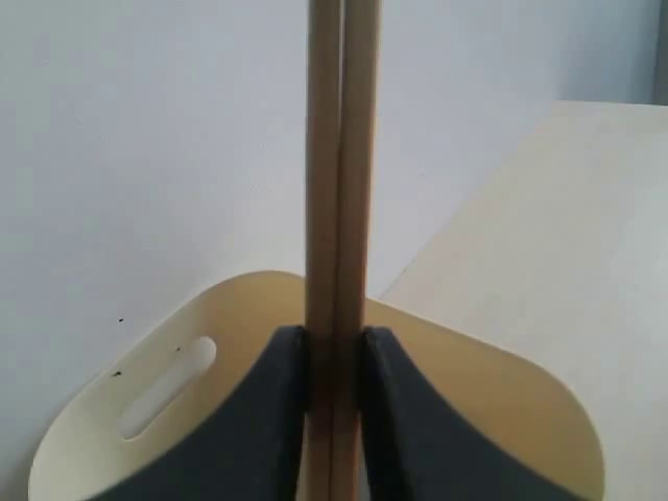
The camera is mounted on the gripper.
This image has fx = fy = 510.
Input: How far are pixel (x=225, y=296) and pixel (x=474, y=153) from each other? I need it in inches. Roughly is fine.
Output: ~14 inches
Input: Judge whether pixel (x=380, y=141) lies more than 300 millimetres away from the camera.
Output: yes
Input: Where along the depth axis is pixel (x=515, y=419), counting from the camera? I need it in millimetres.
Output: ~241 millimetres
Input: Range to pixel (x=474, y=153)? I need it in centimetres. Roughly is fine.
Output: ~57 centimetres
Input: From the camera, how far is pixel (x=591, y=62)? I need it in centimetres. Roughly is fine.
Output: ~79 centimetres
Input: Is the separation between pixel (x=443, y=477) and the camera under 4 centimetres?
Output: no
